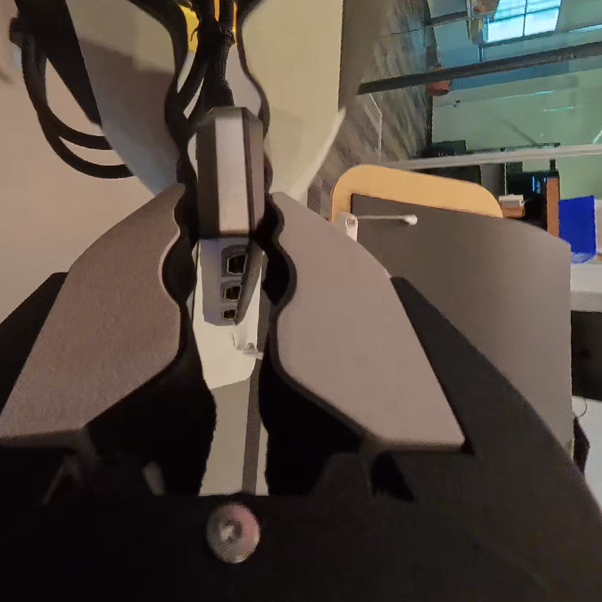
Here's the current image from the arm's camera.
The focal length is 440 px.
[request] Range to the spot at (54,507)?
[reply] 2.0 inches.
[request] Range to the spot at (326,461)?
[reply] 2.9 inches.
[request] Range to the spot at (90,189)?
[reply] 14.1 inches.
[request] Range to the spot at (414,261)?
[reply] 21.2 inches.
